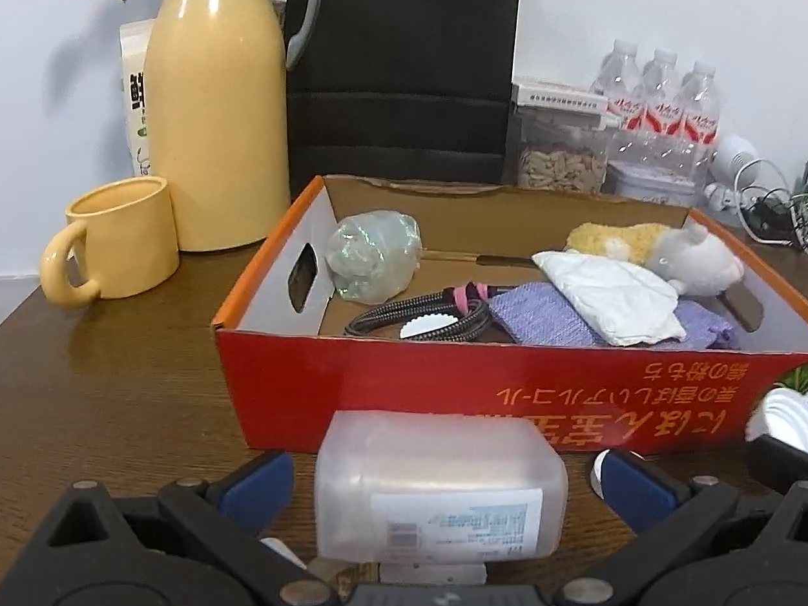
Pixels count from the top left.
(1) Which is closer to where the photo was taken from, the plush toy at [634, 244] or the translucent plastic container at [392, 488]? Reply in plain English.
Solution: Should be the translucent plastic container.
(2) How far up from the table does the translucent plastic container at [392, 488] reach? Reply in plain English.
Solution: It stands 57 millimeters high.
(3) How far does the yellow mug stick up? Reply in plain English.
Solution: It's 77 millimeters tall.
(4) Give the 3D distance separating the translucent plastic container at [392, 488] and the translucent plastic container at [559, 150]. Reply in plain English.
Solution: Roughly 462 millimeters in a straight line.
